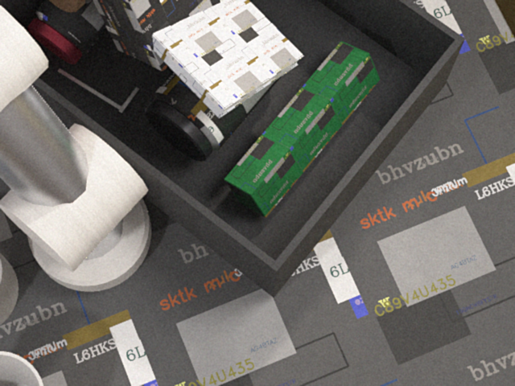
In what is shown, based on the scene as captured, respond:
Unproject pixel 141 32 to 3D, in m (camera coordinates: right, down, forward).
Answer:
(-0.109, -0.151, 1.059)

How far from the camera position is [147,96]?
1211 millimetres

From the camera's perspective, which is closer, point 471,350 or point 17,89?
point 17,89

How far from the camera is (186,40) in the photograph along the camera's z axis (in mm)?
1076

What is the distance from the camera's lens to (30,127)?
0.930m

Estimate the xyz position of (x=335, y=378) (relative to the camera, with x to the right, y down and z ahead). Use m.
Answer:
(0.078, 0.186, 1.127)

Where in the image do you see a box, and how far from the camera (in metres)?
(302, 129), 1.142 metres

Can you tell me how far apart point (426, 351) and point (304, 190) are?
0.208m

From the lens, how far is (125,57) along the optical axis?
122.4 centimetres

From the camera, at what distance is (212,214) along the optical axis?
3.449 ft

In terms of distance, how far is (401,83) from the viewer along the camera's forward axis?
3.996 feet

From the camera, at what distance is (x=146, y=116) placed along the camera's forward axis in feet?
3.813

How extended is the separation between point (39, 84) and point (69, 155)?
14.1 centimetres

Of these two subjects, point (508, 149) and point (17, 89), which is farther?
point (508, 149)

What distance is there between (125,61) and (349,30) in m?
0.248

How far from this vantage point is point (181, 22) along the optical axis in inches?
42.77

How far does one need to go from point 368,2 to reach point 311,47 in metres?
0.093

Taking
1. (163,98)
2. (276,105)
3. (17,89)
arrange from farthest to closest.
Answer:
(276,105) → (163,98) → (17,89)
